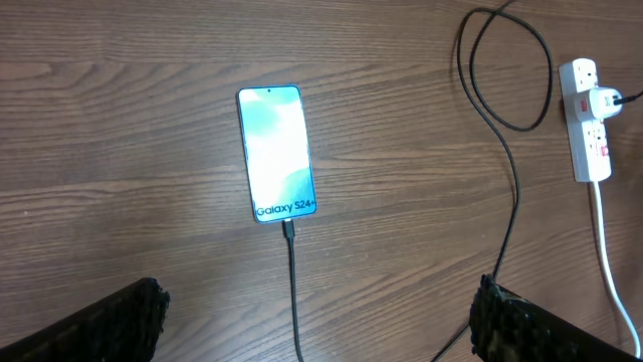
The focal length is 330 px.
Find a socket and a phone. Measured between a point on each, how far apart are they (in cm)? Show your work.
Socket: pixel (577, 71), depth: about 53.6 cm
Phone: pixel (271, 107), depth: about 38.5 cm
Difference in the image plane: about 49.1 cm
Depth difference = 53.6 - 38.5 = 15.1 cm
Total distance = sqrt(difference in the image plane^2 + depth difference^2) = sqrt(49.1^2 + 15.1^2) = 51.4 cm
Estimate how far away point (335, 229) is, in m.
0.413
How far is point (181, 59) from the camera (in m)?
0.362
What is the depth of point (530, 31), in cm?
53.9
